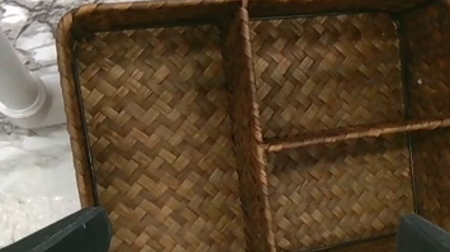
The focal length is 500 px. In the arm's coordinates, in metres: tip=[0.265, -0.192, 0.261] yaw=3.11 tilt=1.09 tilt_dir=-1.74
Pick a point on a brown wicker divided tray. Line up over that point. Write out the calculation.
Brown wicker divided tray: pixel (257, 136)
Where the gripper would land: (181, 248)
Offset right in the image ~ 0.037 m
Offset up in the image ~ 0.066 m
Image right, in the arm's axes = (cos(yaw), sin(yaw)) = (cos(3.11), sin(3.11)) = (-1.000, 0.032)
Image up, in the arm's axes = (-sin(yaw), cos(yaw)) = (-0.032, -1.000)
Move = offset right * image right + offset up * image up = 0.037 * (-1.000, 0.032) + 0.066 * (-0.032, -1.000) = (-0.039, -0.065) m
Goal = tip + move = (0.265, -0.192) + (-0.039, -0.065) = (0.226, -0.257) m
Length of the move = sqrt((-0.039)**2 + (-0.065)**2) = 0.076 m
Lined up already (within 0.02 m)? 0.076 >= 0.02, so no
